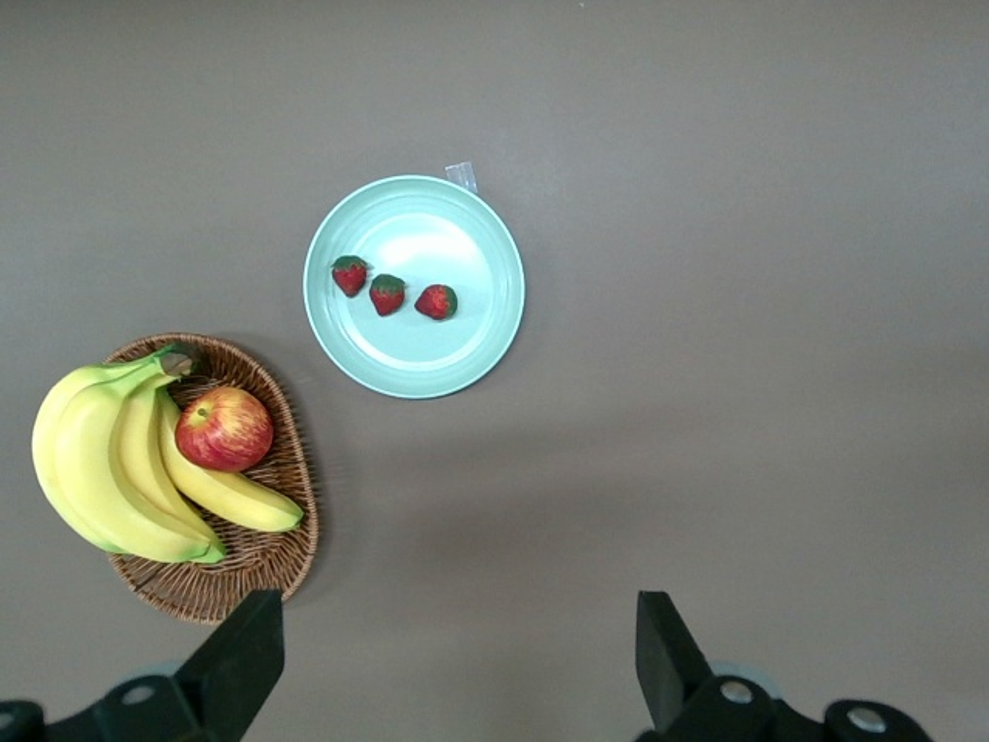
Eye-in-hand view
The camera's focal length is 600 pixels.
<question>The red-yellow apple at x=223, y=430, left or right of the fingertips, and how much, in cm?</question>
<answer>22.5 cm to the left</answer>
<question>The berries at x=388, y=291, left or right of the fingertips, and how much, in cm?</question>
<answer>8.9 cm to the left</answer>
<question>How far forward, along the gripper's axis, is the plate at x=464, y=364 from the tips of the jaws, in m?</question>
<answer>approximately 0.398 m</answer>
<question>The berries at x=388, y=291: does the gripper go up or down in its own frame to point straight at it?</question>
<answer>up</answer>
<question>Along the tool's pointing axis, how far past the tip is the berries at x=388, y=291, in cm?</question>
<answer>approximately 38.0 cm</answer>
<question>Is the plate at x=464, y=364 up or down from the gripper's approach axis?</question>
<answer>up</answer>
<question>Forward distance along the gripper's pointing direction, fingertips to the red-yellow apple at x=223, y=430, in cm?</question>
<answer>approximately 34.2 cm</answer>
